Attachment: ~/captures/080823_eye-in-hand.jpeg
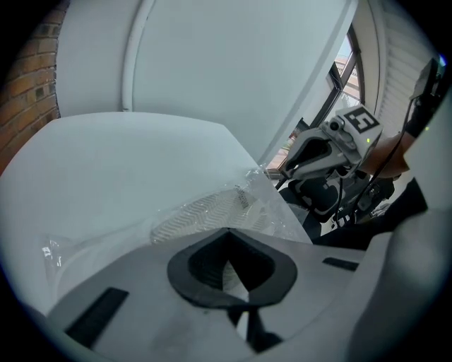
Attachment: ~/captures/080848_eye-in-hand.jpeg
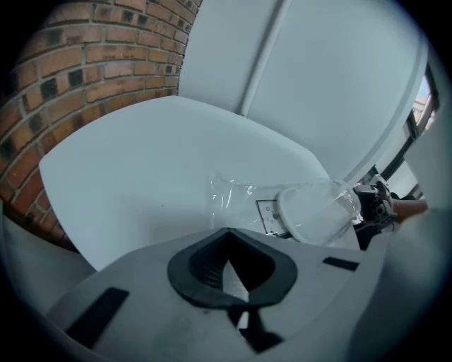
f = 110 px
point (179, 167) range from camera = 14.6cm
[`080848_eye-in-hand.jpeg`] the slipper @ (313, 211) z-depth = 17.4cm
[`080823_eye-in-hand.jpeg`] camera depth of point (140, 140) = 19.1cm
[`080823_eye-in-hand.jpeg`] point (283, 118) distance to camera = 61.6cm
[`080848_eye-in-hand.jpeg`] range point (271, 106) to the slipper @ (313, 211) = 51.3cm
